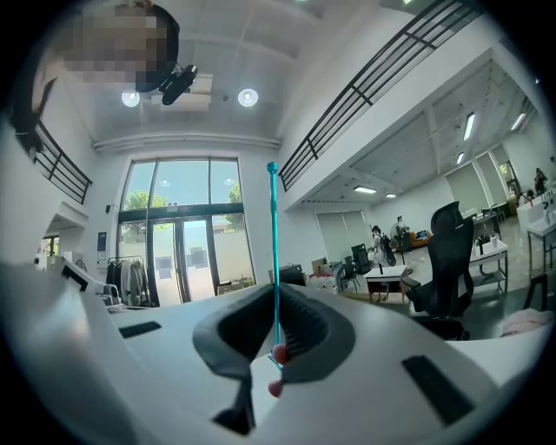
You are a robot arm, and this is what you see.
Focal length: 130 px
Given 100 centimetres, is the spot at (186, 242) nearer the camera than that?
No.

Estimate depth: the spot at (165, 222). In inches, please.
106 inches.

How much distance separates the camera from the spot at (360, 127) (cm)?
150 centimetres.

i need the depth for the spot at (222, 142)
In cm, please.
360 centimetres.

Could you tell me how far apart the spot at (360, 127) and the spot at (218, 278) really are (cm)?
402 centimetres.

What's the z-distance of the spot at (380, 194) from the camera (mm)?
4374 millimetres.

